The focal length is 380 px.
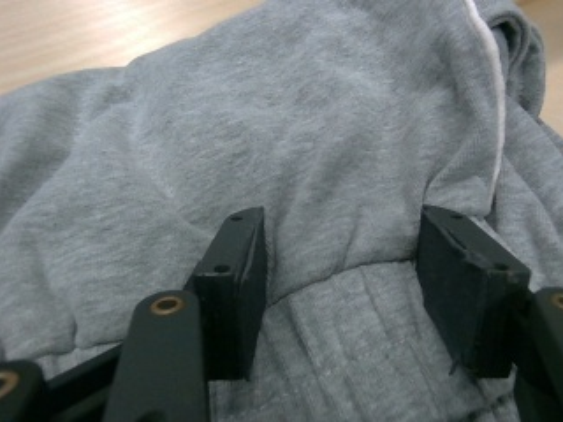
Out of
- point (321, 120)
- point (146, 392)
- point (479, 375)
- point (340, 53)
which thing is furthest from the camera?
point (340, 53)

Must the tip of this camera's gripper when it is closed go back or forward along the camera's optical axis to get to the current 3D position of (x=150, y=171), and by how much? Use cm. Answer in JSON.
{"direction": "forward", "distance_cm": 2.2}

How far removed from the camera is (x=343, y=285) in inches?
3.77

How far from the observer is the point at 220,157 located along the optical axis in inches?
4.93

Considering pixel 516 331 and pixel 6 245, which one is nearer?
pixel 516 331

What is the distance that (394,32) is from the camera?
15.4 centimetres

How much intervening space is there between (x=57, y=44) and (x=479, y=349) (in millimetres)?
224

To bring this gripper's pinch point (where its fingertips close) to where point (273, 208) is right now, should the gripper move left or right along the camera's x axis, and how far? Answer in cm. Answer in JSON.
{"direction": "left", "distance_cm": 2.2}

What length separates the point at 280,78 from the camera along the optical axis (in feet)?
0.513

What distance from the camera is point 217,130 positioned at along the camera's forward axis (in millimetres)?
132

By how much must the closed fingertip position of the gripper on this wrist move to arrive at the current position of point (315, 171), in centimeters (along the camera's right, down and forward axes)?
(-0.9, -1.9, 0.6)

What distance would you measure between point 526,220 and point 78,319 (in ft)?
0.407

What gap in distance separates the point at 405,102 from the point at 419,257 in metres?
0.066

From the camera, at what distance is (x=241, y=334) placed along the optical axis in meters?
0.076

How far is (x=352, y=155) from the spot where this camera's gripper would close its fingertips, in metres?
0.027

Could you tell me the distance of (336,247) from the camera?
102 mm

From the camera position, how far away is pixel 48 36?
200 millimetres

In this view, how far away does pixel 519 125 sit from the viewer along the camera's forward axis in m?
0.123

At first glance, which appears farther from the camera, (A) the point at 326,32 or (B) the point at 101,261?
(A) the point at 326,32

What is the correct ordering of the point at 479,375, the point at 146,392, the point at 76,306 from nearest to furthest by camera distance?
the point at 146,392 → the point at 479,375 → the point at 76,306

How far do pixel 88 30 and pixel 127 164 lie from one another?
0.362 feet

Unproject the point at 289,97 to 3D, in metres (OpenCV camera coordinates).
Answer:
(0.003, -0.044, 0.147)

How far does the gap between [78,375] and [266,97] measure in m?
0.114

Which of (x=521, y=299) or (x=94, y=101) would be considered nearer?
(x=521, y=299)

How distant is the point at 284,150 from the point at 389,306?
0.061m

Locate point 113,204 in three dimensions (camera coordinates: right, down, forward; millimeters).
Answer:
(-51, -2, 120)

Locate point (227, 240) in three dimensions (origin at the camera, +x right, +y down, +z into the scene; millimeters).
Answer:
(-12, 7, 87)
